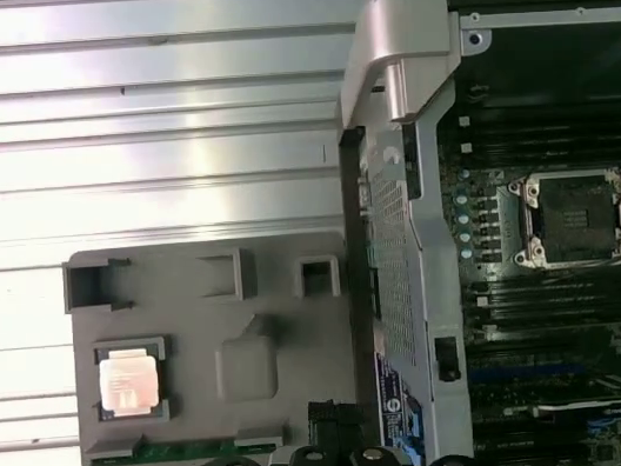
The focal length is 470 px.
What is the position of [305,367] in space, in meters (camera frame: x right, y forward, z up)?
(-0.004, 0.360, -0.105)

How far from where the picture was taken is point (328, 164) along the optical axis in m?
0.378

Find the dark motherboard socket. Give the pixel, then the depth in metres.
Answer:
[578,219], 0.363 metres

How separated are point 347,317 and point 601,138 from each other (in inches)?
9.67

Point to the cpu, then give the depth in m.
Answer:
(128,379), 0.341 m

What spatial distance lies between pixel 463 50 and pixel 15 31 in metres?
0.358

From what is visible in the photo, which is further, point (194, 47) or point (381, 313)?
point (194, 47)

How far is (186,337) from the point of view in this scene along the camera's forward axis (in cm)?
35.8

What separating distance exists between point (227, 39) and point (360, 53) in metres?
0.185

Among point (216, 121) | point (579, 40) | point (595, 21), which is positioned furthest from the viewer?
point (216, 121)

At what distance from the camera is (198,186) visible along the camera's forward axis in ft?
1.224

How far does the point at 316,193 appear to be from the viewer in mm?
376

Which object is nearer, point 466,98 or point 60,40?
point 466,98

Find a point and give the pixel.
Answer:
[326,411]

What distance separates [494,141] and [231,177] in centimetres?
21.0

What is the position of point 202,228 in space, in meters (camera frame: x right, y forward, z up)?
(-0.086, 0.371, 0.003)

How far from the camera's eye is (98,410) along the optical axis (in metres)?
0.342

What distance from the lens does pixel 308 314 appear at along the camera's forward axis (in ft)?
1.192

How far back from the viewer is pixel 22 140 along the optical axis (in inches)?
14.64

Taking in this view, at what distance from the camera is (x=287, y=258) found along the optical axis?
0.366 m
